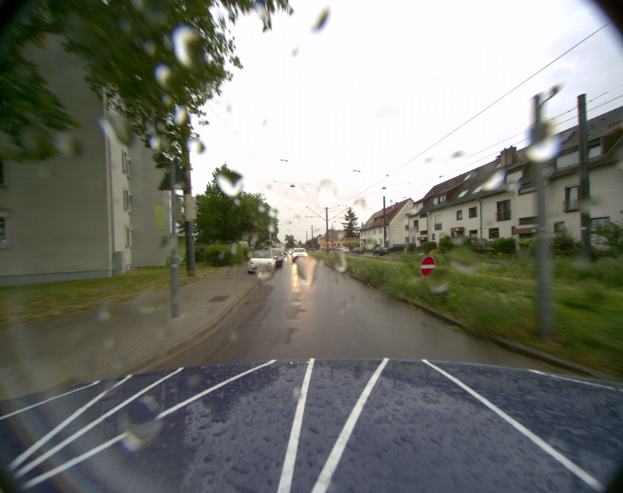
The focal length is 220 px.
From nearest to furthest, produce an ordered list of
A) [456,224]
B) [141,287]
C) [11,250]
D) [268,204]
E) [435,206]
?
1. [141,287]
2. [11,250]
3. [456,224]
4. [435,206]
5. [268,204]

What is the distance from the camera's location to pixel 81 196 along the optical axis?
35.8 ft

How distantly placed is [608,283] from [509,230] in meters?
18.6

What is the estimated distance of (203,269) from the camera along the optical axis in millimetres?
15863

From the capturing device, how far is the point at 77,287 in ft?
30.1

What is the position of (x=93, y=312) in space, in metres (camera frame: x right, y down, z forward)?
(-5.84, 1.70, 5.84)

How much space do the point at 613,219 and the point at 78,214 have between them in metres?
32.7

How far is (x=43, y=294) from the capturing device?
7.96 m

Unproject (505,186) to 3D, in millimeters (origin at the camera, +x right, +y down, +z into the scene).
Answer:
(20276, -6512, 22964)

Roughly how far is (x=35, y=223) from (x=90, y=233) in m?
1.90

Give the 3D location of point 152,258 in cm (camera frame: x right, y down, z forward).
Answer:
(-1306, 76, 1785)

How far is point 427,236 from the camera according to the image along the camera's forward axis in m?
34.8

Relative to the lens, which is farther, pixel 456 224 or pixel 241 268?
pixel 456 224

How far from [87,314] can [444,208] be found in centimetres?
3659

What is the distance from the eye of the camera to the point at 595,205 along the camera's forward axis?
16.0 metres

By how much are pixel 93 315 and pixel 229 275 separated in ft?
25.2

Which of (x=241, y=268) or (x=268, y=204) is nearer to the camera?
(x=241, y=268)

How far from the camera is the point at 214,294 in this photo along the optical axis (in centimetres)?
827

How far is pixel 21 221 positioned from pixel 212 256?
9218 mm

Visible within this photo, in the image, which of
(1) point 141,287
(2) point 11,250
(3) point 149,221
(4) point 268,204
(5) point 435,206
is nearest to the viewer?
(1) point 141,287

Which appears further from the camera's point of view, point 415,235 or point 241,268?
point 415,235

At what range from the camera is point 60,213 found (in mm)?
10542

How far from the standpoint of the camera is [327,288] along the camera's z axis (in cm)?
894
